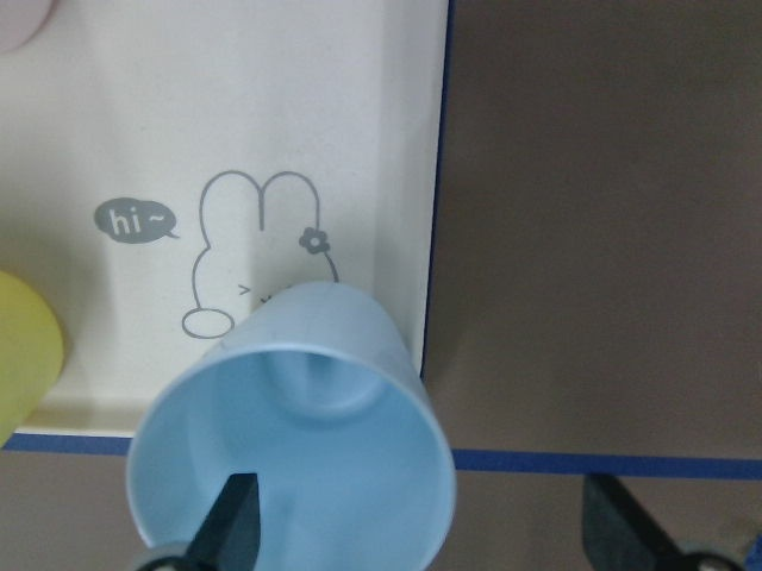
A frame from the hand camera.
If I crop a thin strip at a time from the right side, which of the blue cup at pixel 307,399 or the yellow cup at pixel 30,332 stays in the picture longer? the yellow cup
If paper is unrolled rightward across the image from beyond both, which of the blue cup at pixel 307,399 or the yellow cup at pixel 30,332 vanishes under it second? the blue cup
